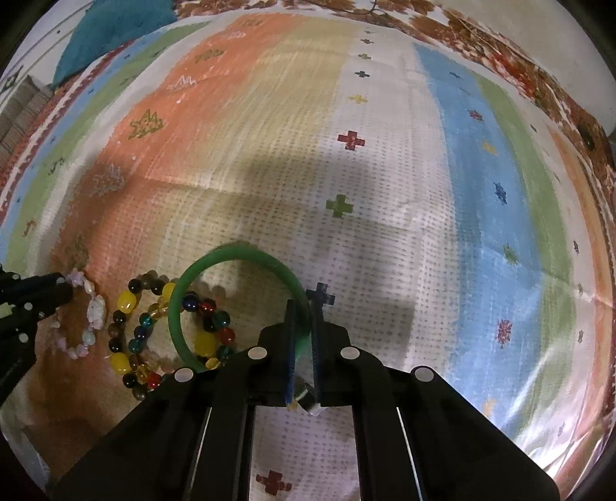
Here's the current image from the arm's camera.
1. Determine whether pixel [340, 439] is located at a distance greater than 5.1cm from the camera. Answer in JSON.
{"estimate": true}
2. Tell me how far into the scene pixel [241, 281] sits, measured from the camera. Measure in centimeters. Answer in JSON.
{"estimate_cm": 12.5}
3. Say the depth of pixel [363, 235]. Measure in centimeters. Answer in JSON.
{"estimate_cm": 13.5}
